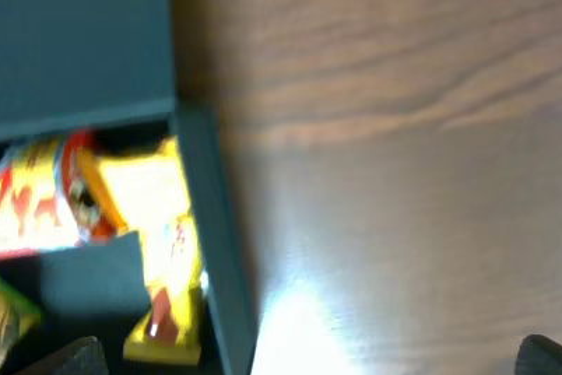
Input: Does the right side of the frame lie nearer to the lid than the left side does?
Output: No
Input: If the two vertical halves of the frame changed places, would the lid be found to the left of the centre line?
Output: No
